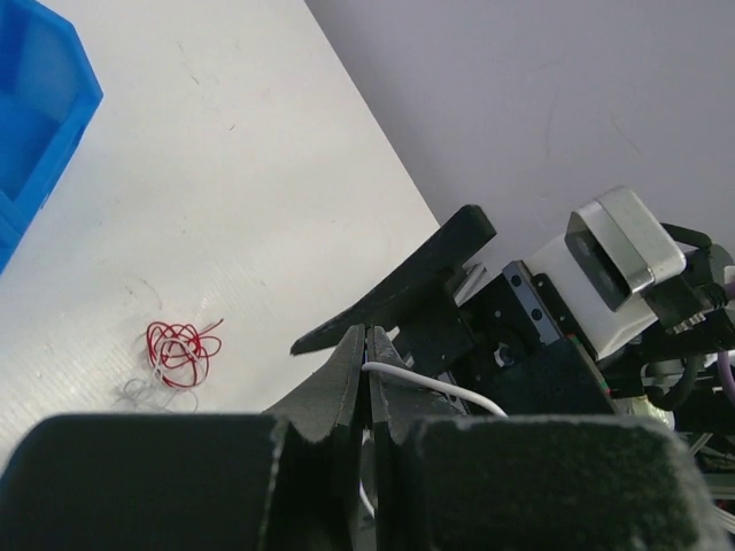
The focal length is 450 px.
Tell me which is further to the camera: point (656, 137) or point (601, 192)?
point (601, 192)

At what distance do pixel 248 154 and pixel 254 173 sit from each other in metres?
0.026

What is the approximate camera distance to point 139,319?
0.414m

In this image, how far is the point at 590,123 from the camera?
0.647 meters

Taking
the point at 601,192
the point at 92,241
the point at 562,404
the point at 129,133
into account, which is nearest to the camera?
the point at 562,404

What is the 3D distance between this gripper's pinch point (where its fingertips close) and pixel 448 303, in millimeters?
118

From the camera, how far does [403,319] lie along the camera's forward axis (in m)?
0.276

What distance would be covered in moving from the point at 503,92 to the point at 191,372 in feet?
1.946

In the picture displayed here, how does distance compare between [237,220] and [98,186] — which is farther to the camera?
[237,220]

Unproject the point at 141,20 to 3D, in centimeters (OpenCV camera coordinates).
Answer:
(-26.0, -29.9, 50.8)

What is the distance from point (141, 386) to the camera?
398 millimetres

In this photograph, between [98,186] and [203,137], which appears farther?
[203,137]

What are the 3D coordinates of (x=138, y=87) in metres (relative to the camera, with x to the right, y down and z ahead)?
(-0.249, -0.209, 0.480)

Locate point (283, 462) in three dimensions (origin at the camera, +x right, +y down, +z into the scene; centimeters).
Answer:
(-0.7, 1.4, 3.4)

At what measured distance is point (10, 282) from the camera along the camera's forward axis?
1.164 ft

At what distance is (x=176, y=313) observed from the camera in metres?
0.439

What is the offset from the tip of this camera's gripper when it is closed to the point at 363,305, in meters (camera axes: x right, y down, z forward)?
(-0.002, -0.005, 0.093)

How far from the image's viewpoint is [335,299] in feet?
1.921

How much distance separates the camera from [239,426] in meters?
0.033

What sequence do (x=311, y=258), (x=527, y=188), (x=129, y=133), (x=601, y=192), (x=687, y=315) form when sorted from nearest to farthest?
(x=687, y=315) < (x=129, y=133) < (x=311, y=258) < (x=601, y=192) < (x=527, y=188)

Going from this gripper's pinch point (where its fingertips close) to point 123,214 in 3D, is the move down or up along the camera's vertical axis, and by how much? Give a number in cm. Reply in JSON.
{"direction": "up", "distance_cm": 8.3}

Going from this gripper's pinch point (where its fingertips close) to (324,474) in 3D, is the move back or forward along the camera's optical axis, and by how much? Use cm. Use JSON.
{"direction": "back", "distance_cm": 10.1}

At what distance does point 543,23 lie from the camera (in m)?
0.618

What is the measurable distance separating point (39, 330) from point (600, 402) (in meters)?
0.402

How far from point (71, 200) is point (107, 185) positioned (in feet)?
0.118

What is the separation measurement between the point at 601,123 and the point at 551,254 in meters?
0.525

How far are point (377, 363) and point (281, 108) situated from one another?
1.930 ft
